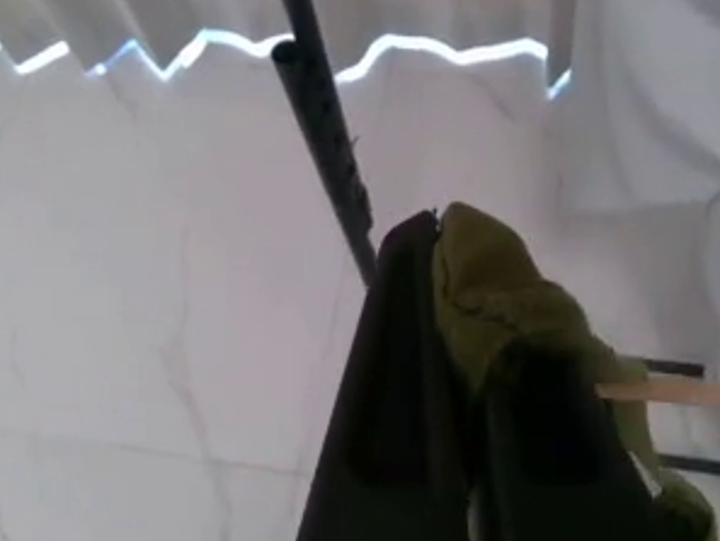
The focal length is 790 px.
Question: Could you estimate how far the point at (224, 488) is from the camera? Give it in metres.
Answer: Roughly 1.231 m.

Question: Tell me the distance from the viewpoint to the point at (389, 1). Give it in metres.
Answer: That's 1.508 m.

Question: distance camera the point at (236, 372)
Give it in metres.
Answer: The depth is 1.325 m.

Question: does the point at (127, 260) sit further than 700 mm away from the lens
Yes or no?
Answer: Yes

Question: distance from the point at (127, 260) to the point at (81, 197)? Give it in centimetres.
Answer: Around 19.0 cm, point to point.

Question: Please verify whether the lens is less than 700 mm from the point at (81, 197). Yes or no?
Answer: No

